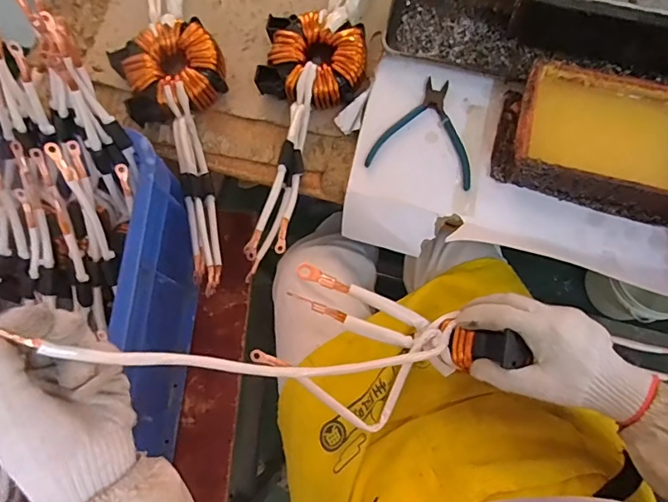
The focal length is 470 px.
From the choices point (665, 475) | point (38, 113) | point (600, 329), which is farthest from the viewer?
point (38, 113)

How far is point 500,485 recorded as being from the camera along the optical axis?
40.3 cm

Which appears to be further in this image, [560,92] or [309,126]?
[309,126]

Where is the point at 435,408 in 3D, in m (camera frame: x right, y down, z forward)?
(0.113, 0.175, 0.518)

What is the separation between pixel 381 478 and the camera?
458mm

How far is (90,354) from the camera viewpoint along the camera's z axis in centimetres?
30.6

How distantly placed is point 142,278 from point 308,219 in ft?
2.102

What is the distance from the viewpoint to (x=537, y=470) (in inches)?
16.66

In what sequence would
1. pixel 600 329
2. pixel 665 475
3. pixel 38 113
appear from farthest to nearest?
1. pixel 38 113
2. pixel 600 329
3. pixel 665 475

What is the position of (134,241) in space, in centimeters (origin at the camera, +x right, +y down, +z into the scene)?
(-20.3, -0.9, 49.6)

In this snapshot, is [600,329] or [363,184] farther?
[363,184]

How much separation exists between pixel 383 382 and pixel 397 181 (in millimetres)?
236

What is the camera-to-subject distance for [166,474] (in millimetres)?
327

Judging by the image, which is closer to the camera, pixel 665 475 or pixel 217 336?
pixel 665 475

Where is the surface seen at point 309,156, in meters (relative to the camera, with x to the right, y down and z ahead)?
(-0.031, -0.123, 0.618)

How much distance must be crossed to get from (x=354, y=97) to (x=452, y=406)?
15.32 inches

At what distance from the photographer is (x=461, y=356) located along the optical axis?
1.456ft

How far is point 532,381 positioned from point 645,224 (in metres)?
0.272

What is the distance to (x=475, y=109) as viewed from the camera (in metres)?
0.585

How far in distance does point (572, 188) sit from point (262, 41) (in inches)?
17.75

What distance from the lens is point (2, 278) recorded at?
0.546 metres

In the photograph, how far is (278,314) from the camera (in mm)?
594

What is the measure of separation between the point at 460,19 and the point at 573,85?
0.179 metres
